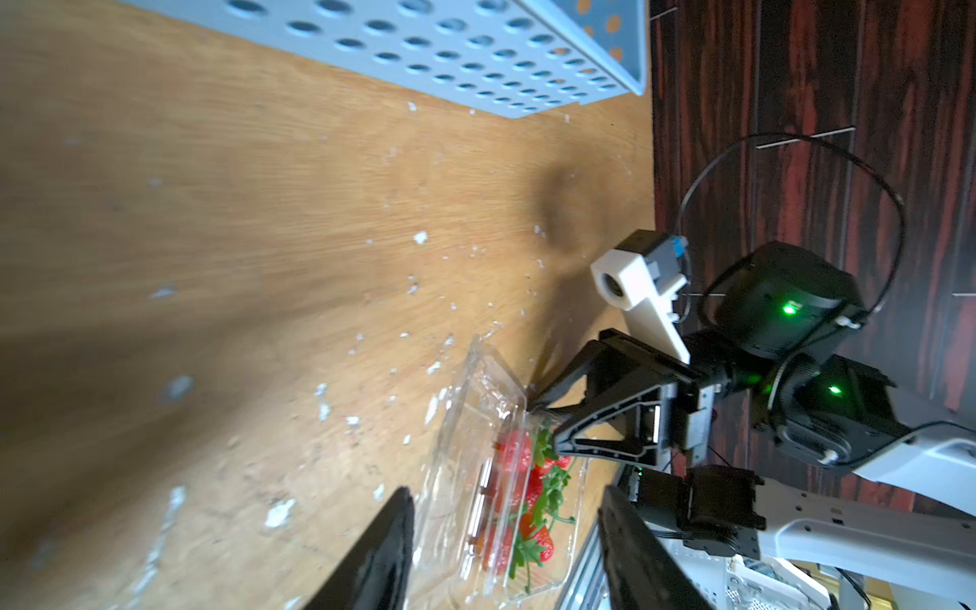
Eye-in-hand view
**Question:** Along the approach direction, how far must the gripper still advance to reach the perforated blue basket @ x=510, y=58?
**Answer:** approximately 9.9 centimetres

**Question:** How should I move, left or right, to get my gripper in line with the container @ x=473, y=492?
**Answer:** left

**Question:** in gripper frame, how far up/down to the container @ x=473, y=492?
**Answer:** 10.7 centimetres down

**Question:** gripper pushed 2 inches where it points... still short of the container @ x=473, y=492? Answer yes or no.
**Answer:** yes

